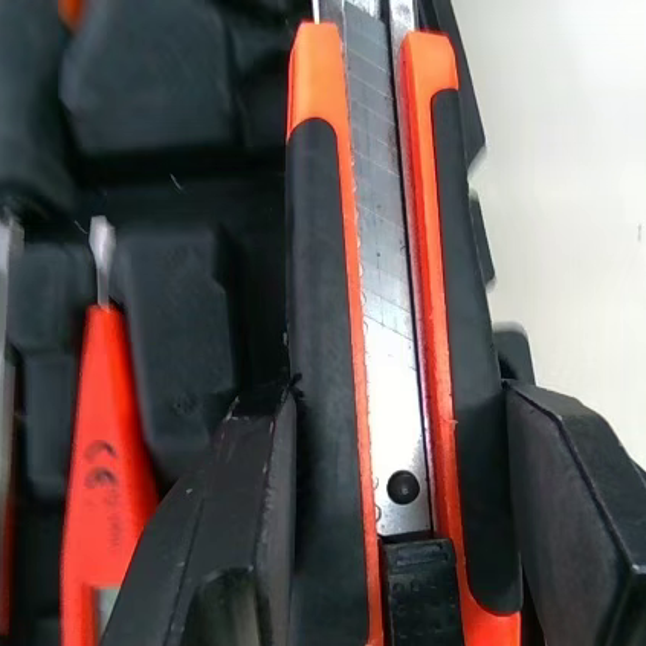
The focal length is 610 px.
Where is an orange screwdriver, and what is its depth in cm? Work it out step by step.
Location: (112, 497)
Edges: (70, 470), (151, 477)
Size in the image = √((151 − 70)² + (477 − 470)²) = 81 px
True size ≈ 1.4 cm
Depth = focal length × true size / size in the image = 610 × 1.4 / 81 = 10.5 cm
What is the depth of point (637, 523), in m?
0.064
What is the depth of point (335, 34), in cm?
11.3
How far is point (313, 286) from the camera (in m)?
0.101
